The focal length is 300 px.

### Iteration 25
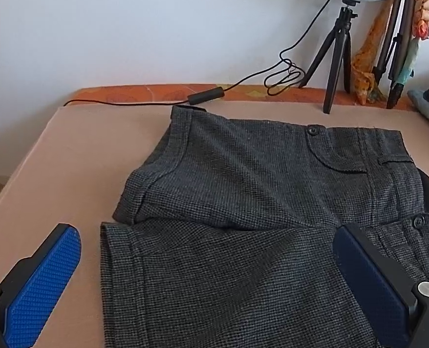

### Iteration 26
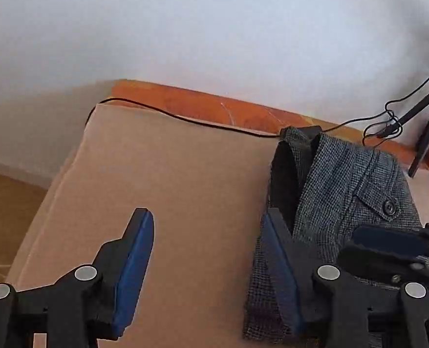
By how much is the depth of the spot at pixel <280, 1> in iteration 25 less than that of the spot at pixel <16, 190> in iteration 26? 15 centimetres
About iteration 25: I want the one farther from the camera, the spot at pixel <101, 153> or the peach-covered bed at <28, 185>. the spot at pixel <101, 153>
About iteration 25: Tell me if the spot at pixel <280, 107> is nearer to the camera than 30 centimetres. no
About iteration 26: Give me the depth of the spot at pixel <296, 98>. around 49 centimetres
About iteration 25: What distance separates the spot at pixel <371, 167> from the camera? around 38 centimetres
